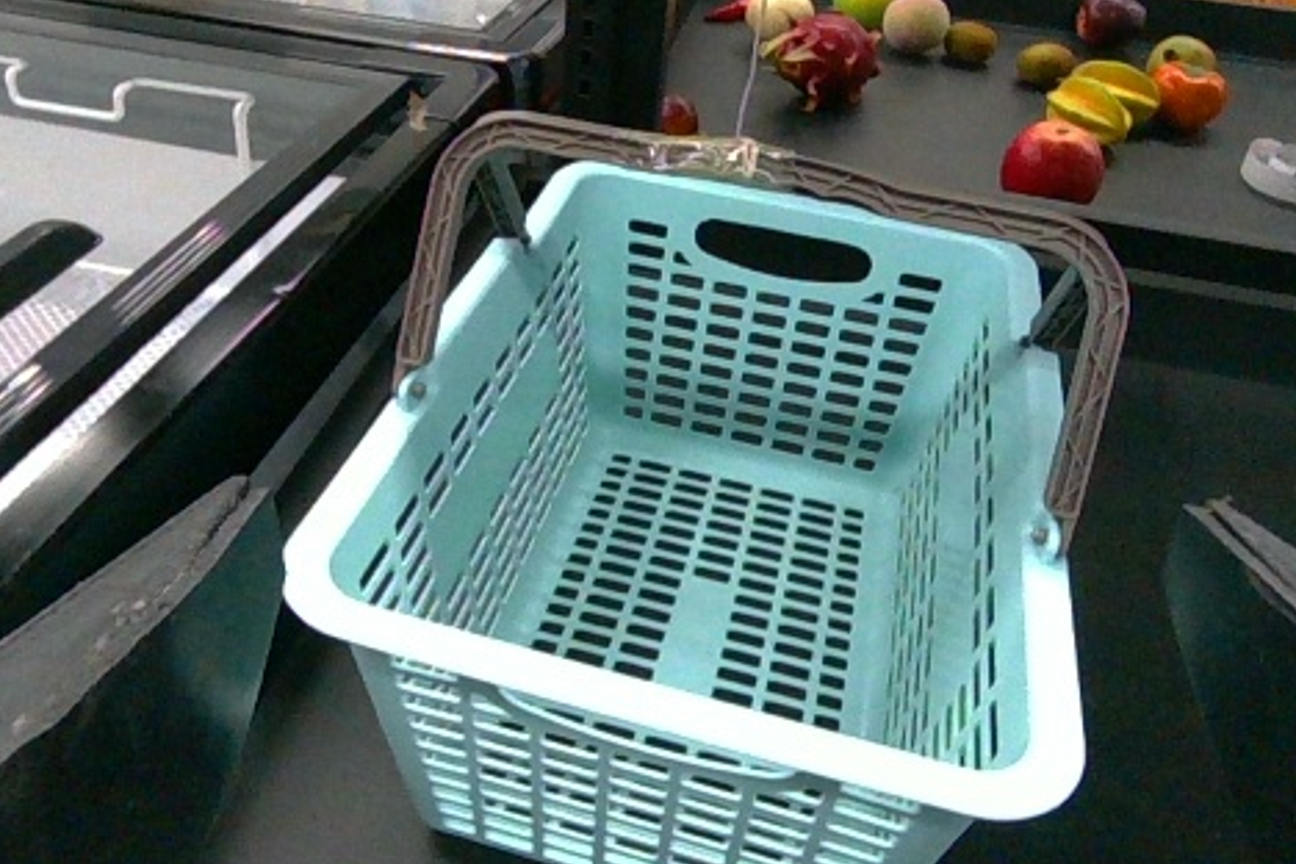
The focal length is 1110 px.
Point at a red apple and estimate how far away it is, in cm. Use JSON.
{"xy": [1050, 159], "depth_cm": 108.6}
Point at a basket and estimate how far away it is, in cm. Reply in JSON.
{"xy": [682, 555], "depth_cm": 68.1}
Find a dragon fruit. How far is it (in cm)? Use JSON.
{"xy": [823, 54], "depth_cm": 125.3}
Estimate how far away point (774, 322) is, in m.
0.704
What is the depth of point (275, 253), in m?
0.649
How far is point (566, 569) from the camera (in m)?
0.666
